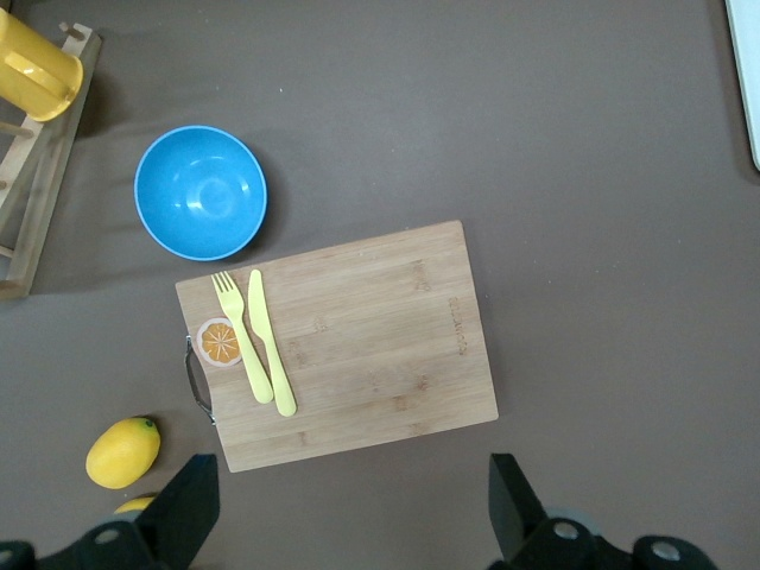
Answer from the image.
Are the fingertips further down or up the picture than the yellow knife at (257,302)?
The fingertips are further down in the picture.

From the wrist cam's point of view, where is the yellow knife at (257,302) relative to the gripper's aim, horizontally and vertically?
13.2 cm to the left and 1.8 cm up in the tool frame.

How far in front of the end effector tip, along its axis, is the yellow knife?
The yellow knife: 35.4 cm.

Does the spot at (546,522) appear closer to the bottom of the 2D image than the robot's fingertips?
Yes.

